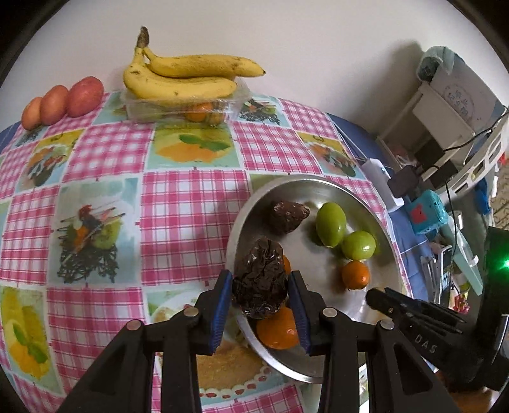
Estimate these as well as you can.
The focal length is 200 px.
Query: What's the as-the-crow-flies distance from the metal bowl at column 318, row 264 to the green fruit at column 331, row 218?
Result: 0.056 m.
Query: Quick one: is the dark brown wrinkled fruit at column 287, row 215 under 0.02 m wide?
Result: No.
